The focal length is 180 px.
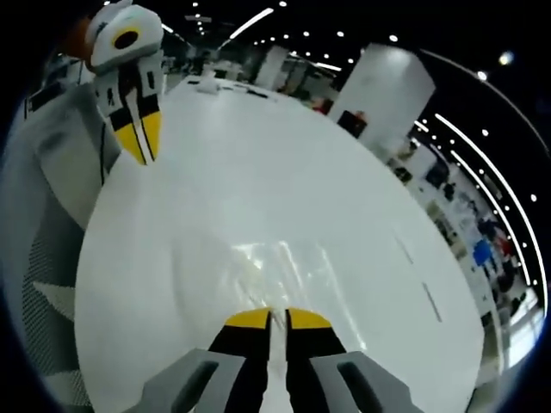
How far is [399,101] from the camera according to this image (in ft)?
6.203

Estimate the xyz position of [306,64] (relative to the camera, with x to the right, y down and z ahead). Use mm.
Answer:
(700, -3643, 3088)

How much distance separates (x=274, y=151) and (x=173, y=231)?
1.014 ft

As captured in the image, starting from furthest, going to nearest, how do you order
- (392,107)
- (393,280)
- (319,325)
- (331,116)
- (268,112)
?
1. (331,116)
2. (392,107)
3. (268,112)
4. (393,280)
5. (319,325)

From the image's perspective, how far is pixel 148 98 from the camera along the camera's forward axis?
120 millimetres

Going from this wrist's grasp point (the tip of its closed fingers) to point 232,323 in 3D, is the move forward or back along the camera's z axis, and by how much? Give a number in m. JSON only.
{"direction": "back", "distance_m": 0.048}

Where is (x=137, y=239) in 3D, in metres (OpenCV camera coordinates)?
(-0.150, 0.023, 0.154)

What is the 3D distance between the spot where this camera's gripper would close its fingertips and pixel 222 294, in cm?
7.4

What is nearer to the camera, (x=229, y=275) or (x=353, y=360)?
(x=353, y=360)

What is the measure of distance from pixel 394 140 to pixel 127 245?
118.29 inches

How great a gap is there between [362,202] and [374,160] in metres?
0.657

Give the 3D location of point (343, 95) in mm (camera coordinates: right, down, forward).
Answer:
(1103, -2008, 2328)

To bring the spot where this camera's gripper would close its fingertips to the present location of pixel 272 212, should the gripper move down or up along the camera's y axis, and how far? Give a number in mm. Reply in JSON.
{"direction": "up", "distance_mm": 64}

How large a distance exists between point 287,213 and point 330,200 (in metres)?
0.125

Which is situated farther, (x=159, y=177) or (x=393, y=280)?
(x=393, y=280)

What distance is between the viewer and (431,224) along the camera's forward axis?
2.292 ft

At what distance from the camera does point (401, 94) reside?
5.992 ft

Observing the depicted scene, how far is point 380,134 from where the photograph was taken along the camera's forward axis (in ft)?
7.466

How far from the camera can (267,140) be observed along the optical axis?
0.440 meters

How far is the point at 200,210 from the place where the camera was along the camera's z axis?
0.217 metres

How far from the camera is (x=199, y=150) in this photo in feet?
0.989

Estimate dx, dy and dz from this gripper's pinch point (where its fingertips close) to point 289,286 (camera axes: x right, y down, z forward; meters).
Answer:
(0.004, 0.021, 0.069)

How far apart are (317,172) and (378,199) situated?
0.233 meters

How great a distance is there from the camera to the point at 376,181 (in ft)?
2.049

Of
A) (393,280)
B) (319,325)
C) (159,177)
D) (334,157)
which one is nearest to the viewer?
(319,325)

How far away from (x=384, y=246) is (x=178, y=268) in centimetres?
37.1
